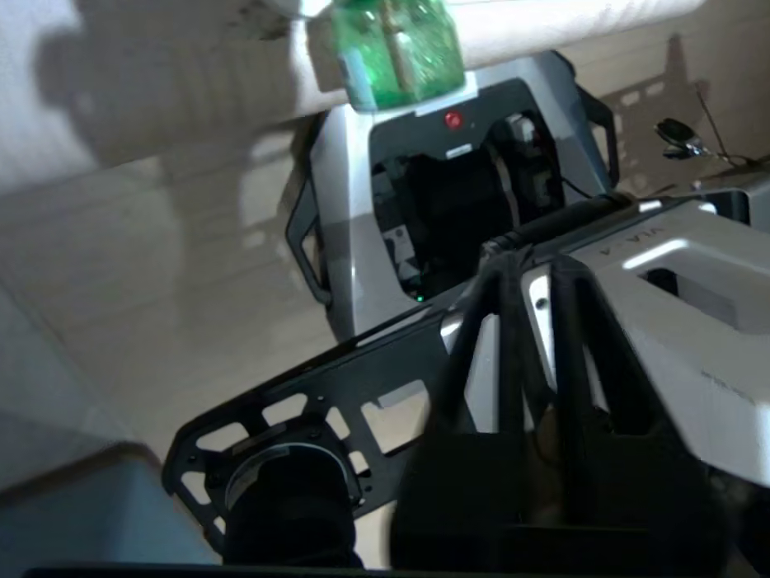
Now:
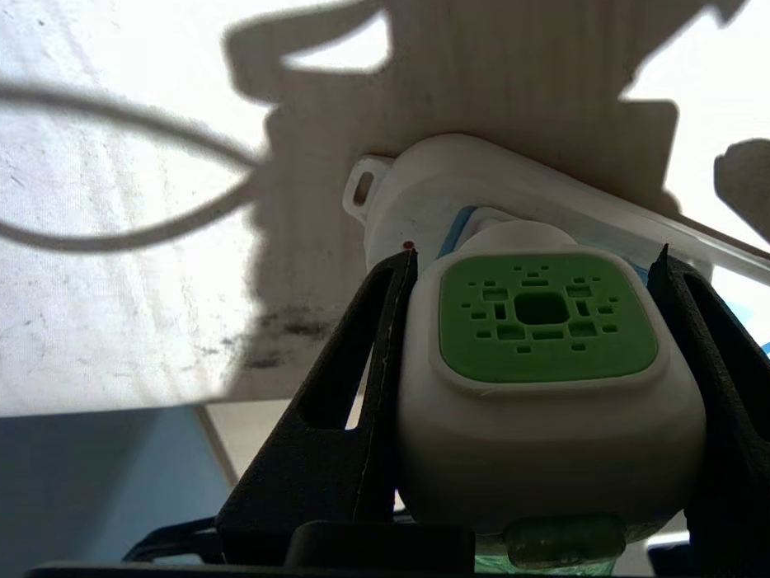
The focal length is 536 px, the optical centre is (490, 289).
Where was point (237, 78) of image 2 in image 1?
out of view
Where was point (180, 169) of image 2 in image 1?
out of view
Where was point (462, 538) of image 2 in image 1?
on the gripper
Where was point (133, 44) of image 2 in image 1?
out of view
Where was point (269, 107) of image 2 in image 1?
out of view
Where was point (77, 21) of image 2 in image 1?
out of view
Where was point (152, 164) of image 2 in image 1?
out of view
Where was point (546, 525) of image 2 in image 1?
moved
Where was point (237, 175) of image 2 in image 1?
out of view
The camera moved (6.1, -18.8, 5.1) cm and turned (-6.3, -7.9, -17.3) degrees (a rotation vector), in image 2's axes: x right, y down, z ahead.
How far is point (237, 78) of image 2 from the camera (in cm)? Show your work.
Same point in image 1: out of view, so can't triangulate
Estimated depth ≈ 14.3 cm
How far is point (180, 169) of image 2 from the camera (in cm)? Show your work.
Same point in image 1: out of view, so can't triangulate
Estimated depth ≈ 15.9 cm
